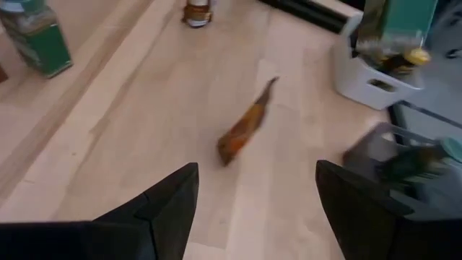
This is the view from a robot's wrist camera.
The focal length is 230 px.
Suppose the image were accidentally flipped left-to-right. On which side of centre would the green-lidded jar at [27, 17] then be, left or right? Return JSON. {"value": "right"}
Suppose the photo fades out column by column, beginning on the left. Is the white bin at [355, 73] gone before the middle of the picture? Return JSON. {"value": "no"}
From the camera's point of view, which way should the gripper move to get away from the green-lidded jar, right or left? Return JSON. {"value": "right"}
